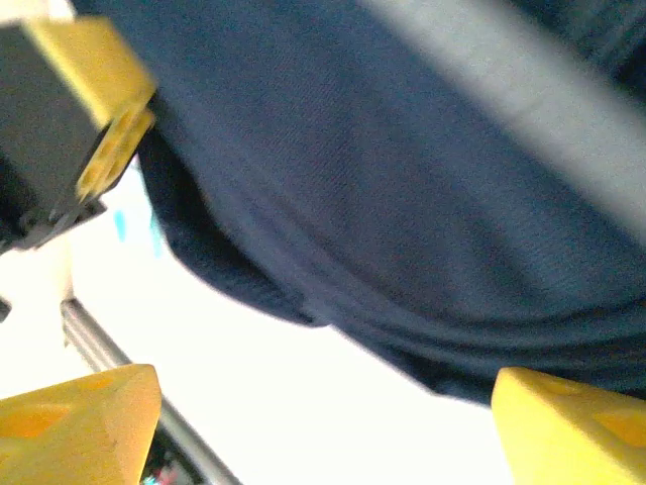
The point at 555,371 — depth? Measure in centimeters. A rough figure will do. As far as I can tell, the point at 555,371 is 9 centimetres from the camera.
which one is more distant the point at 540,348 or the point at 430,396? Of the point at 540,348 and the point at 430,396, the one with the larger depth is the point at 430,396.
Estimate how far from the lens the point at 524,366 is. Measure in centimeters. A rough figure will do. The distance from the camera to the point at 524,366 comes out to 10 centimetres.
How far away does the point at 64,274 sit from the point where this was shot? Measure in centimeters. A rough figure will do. The estimated depth of the point at 64,274 from the camera is 61 centimetres.
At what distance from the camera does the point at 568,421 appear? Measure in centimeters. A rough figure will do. Seen from the camera, the point at 568,421 lies at a depth of 7 centimetres.
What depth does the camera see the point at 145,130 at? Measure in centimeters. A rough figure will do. The range from the camera to the point at 145,130 is 17 centimetres.
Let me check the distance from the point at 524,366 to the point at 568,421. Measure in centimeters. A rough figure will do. Measured point to point, the point at 524,366 and the point at 568,421 are 3 centimetres apart.
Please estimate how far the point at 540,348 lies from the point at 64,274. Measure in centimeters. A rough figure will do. In the real scene, the point at 540,348 and the point at 64,274 are separated by 69 centimetres, point to point.
